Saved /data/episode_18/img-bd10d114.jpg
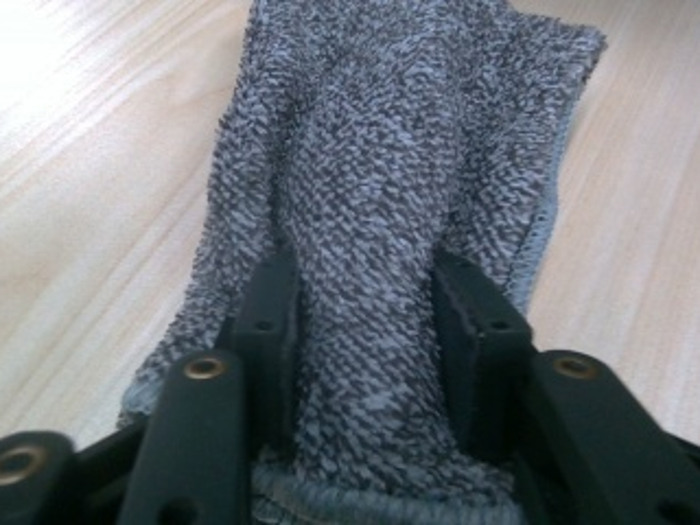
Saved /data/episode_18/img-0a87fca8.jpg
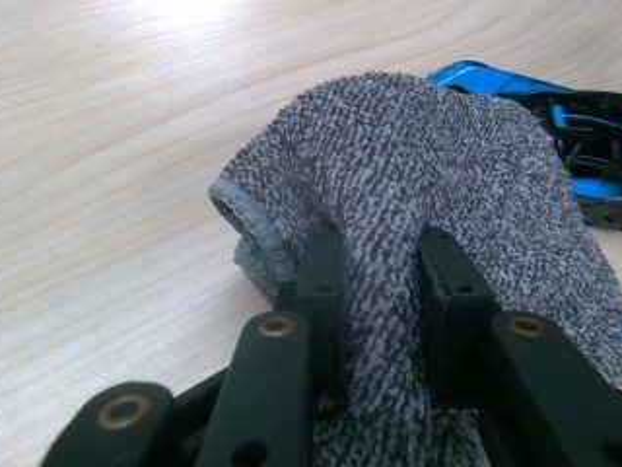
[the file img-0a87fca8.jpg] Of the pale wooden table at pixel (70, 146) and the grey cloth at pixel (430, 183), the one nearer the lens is the grey cloth.
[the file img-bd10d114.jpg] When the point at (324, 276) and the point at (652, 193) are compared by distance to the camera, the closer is the point at (324, 276).
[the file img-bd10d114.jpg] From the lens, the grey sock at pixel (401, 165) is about 3.6 inches away.
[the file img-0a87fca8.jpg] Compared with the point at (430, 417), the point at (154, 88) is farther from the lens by 4.6 inches.
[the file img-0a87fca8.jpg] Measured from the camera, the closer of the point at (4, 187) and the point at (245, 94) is the point at (4, 187).
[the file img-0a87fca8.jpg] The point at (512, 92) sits 7.4 inches from the camera.
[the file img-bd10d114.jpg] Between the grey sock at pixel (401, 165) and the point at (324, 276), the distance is 1.0 inches.
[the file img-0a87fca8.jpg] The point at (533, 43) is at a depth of 9.5 inches.
